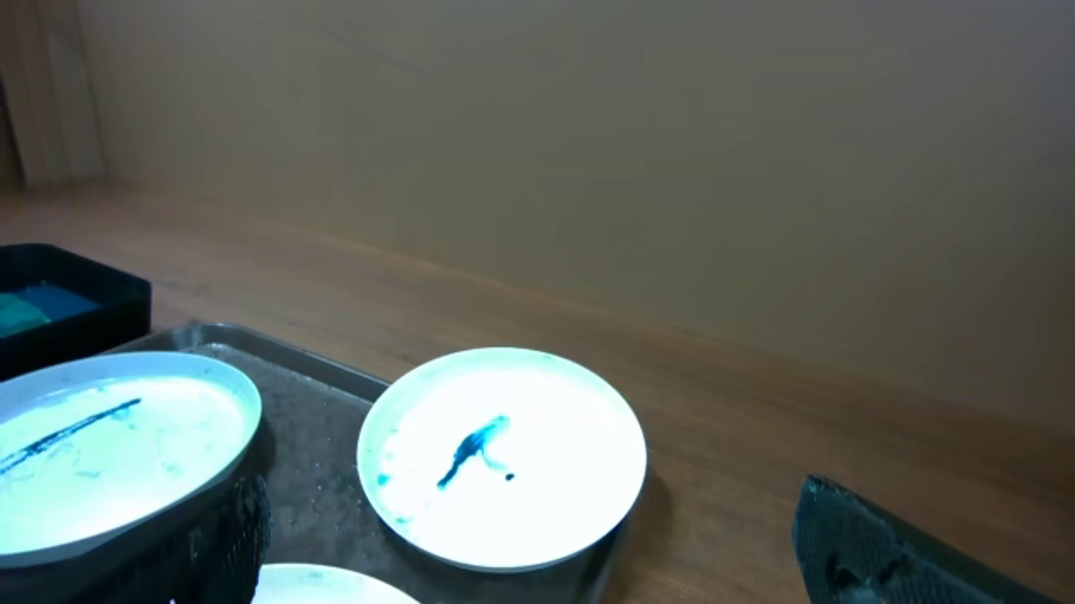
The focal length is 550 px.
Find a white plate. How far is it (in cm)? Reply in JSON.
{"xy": [534, 497], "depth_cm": 33.9}
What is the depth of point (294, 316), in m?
0.54
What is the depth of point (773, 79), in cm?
50.8
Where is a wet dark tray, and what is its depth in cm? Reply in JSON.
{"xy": [319, 395], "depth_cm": 42.2}
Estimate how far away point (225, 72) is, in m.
0.74
